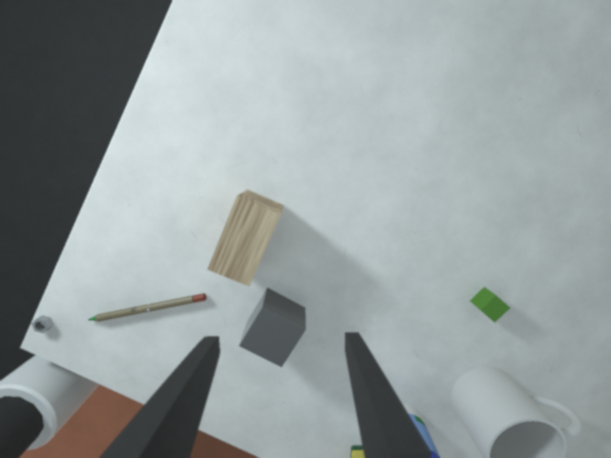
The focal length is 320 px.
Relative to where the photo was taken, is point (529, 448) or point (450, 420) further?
point (450, 420)

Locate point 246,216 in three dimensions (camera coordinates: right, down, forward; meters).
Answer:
(-0.052, -0.011, 0.282)

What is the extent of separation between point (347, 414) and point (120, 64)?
1.18 m

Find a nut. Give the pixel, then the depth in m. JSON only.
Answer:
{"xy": [39, 325], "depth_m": 0.362}

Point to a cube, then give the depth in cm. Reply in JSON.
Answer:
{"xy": [274, 327], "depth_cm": 31.5}

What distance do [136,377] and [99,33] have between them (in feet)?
3.62

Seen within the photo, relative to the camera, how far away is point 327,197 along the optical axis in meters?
0.34

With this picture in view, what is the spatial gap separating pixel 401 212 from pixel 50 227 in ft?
4.22

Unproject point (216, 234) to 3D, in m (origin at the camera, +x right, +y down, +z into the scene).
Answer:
(-0.096, 0.006, 0.344)

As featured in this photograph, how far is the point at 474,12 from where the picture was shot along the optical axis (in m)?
0.30

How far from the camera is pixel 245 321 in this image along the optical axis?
367 mm

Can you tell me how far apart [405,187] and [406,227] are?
0.141ft

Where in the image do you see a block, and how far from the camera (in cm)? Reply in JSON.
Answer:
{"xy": [245, 237], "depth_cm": 28.7}

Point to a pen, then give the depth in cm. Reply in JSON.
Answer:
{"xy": [149, 307], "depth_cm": 35.3}

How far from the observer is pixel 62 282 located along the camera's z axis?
0.35 meters

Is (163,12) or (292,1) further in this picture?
(163,12)

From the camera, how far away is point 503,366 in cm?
38.3

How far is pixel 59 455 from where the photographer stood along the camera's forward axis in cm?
58.2

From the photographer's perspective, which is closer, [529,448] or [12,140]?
[529,448]

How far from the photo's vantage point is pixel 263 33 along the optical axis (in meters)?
0.30

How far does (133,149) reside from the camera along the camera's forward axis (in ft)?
1.06
